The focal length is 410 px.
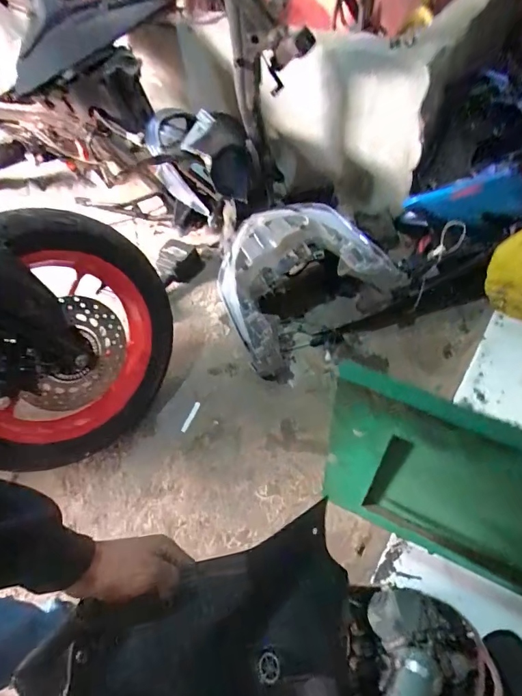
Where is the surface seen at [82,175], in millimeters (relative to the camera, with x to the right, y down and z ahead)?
(-675, -652, 1559)

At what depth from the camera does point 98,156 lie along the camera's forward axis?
3.770 feet

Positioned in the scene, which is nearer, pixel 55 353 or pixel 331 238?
pixel 55 353

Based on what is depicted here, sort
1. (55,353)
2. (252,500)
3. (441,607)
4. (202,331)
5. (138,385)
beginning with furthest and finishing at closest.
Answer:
(202,331), (138,385), (252,500), (55,353), (441,607)

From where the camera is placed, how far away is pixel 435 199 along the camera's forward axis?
1011mm

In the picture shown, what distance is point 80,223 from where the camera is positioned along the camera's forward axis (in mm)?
769

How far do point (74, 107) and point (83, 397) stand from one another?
29.56 inches

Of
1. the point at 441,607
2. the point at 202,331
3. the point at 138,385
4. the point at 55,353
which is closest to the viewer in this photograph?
the point at 441,607

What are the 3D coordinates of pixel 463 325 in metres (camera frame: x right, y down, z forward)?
(0.497, -0.056, 1.013)

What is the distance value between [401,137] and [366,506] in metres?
0.940

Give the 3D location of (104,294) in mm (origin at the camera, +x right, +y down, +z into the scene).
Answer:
(-326, -111, 858)

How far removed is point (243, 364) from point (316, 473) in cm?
32.8

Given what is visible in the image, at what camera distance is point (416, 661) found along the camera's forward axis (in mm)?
467

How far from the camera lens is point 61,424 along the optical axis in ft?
2.705

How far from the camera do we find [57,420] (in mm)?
828

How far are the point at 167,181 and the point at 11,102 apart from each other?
42.3 centimetres

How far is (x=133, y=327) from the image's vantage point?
3.045ft

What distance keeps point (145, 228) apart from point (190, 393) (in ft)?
2.199

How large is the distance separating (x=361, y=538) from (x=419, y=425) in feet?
1.772

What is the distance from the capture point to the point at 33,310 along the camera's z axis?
695 mm

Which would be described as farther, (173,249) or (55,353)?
(173,249)

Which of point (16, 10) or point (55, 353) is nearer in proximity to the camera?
point (55, 353)

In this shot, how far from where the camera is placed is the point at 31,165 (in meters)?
1.586
